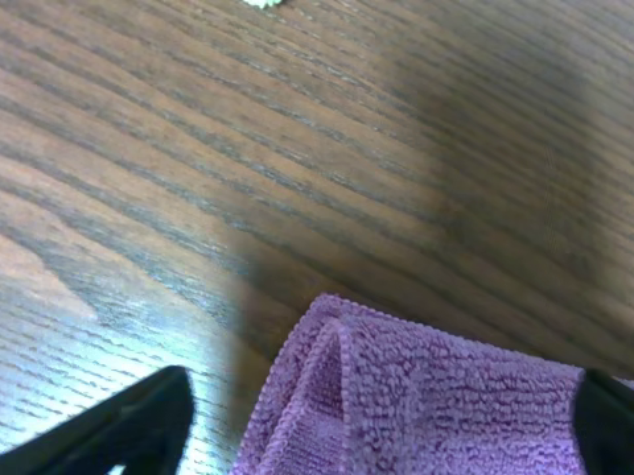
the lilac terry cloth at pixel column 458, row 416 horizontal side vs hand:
right
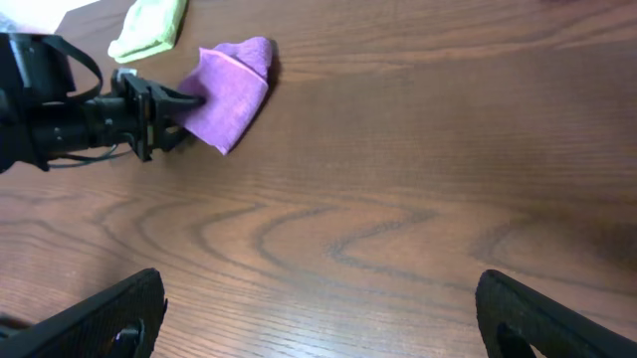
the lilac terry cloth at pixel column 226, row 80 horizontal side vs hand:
left
